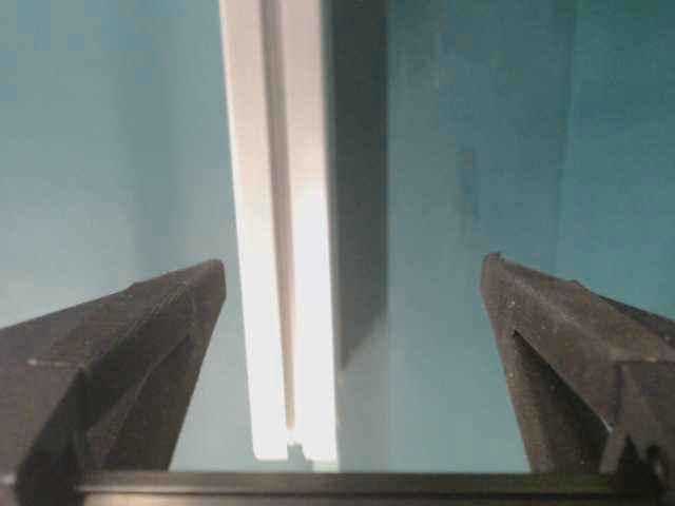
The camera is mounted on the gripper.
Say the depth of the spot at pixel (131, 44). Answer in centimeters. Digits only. 25.4
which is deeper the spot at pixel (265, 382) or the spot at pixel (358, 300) spot at pixel (358, 300)
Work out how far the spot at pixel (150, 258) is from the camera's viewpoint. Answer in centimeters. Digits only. 28.2
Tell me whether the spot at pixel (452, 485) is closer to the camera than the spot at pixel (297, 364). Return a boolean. true
